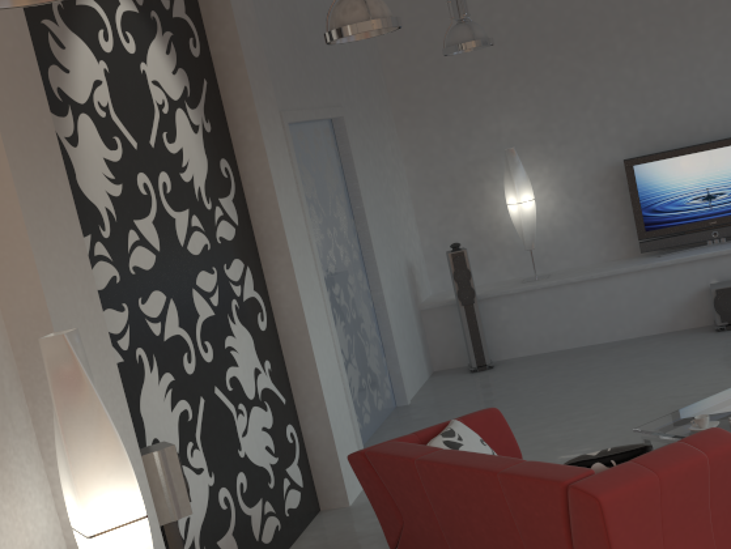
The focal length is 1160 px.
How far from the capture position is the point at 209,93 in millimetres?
6952

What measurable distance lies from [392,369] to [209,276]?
3588 mm

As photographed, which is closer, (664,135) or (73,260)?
(73,260)

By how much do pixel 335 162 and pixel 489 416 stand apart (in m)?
3.79

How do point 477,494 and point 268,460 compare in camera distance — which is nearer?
point 477,494

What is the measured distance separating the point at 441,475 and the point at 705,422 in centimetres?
183

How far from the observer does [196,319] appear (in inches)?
244

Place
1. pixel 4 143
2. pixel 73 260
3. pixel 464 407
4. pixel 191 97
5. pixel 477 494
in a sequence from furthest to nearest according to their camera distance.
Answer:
pixel 464 407 → pixel 191 97 → pixel 477 494 → pixel 73 260 → pixel 4 143

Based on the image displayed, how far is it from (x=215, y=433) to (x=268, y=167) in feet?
5.89

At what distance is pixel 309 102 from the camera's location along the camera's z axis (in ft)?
28.8

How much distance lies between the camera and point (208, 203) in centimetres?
663

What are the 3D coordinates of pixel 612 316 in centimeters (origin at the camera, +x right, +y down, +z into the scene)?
(223, 38, 1041)

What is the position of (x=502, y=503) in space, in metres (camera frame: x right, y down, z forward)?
(0.59, 0.99, 4.94)

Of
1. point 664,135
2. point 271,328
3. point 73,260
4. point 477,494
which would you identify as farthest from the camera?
point 664,135

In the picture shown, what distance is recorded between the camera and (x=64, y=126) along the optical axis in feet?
17.3

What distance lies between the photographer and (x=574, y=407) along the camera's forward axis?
8493mm

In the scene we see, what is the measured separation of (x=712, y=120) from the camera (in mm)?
10506

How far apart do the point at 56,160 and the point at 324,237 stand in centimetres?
419

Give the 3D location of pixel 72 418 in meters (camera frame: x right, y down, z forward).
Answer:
(-1.05, 0.52, 4.16)

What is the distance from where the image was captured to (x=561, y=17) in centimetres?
1070

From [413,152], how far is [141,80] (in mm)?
5396

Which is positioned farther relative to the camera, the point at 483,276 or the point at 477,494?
the point at 483,276

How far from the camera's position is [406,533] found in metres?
5.74
